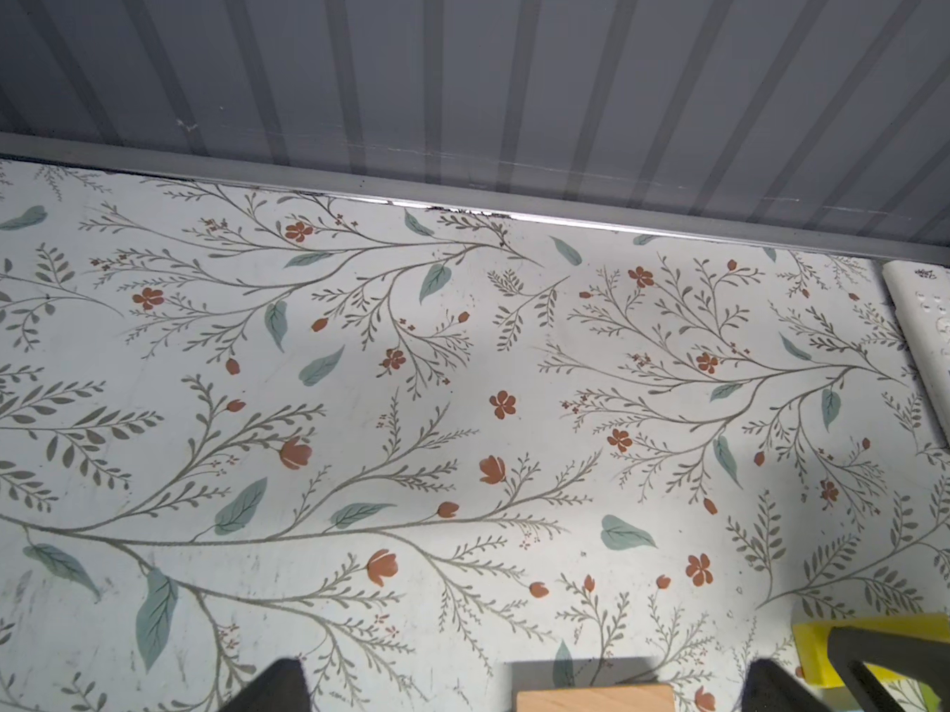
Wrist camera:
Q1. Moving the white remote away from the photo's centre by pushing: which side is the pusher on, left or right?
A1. left

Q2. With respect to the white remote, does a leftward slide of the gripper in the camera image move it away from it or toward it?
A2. away from it

